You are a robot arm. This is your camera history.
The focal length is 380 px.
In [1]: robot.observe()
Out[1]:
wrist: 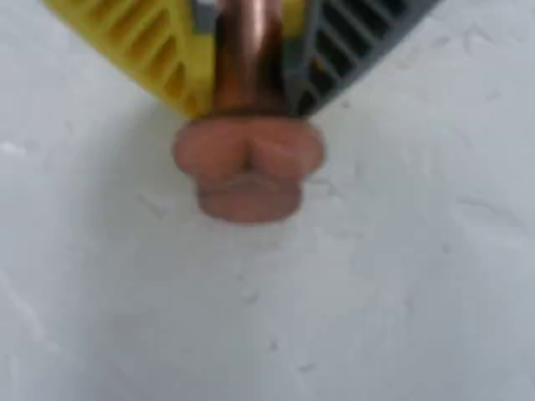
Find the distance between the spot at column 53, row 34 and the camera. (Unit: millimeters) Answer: 110
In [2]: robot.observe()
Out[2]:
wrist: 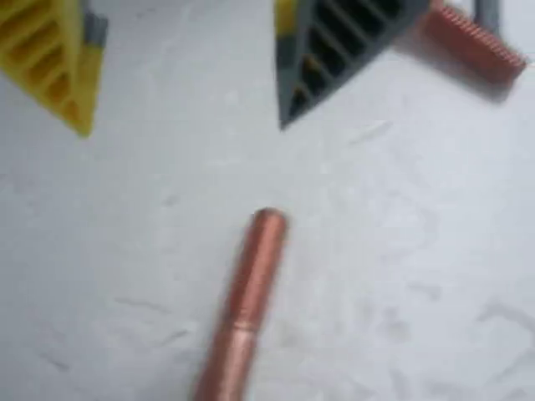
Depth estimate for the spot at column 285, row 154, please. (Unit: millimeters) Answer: 181
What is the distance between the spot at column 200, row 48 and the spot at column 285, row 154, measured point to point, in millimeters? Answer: 60
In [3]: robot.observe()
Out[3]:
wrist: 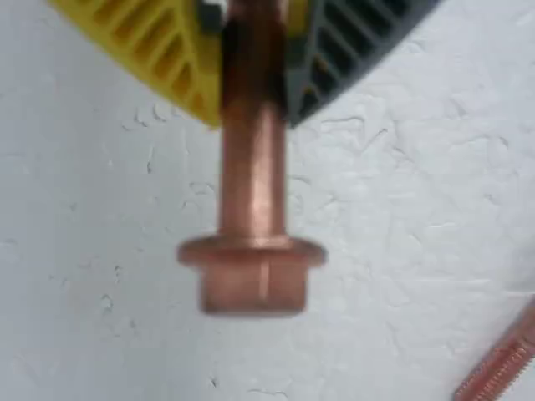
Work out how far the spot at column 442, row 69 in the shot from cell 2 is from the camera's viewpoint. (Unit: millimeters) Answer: 166
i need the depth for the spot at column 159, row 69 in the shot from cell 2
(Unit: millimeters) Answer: 167
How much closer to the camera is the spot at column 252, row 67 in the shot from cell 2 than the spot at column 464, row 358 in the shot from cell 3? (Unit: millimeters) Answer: 32
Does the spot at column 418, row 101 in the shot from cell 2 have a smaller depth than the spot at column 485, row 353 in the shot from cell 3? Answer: Yep
